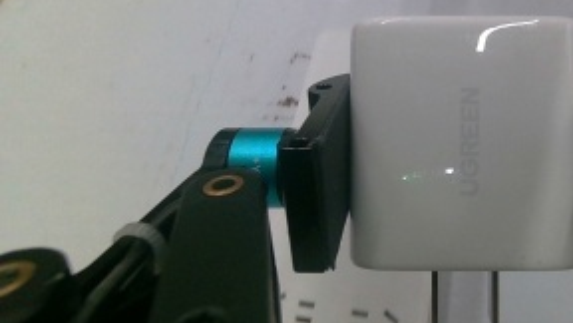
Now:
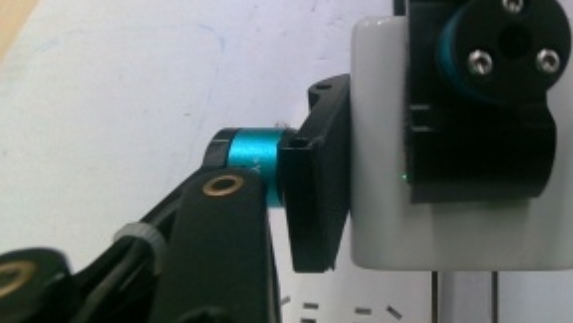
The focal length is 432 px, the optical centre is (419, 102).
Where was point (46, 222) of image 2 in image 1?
[66, 130]
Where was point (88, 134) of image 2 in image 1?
[108, 52]
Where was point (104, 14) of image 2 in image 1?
out of view
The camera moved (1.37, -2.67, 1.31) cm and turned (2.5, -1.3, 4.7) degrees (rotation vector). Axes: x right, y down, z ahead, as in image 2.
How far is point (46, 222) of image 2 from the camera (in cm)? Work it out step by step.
Same point in image 1: (66, 130)
Lens distortion: small
Without the rotation = (66, 130) rotated by (-2.5, 1.3, -4.7) degrees = (84, 176)
Disparity in y = 176 - 222 = -46 px
Pixels from centre = 176 - 102 = 74 px
Depth = (focal length × move down - pixels from centre × move ahead) / disparity = (432 × (-2.67) - 74 × 1.31) / (-46) = (-1153.44 - 96.94) / (-46) = -1250.38 / (-46) = 27.2 cm
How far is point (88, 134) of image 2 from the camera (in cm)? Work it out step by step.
Same point in image 1: (108, 52)
Lens distortion: small
Without the rotation = (108, 52) rotated by (-2.5, 1.3, -4.7) degrees = (121, 96)
Disparity in y = 96 - 134 = -38 px
Pixels from centre = 96 - 102 = -6 px
Depth = (focal length × move down - pixels from centre × move ahead) / disparity = (432 × (-2.67) - (-6) × 1.31) / (-38) = (-1153.44 - (-7.86)) / (-38) = -1145.58 / (-38) = 30.1 cm
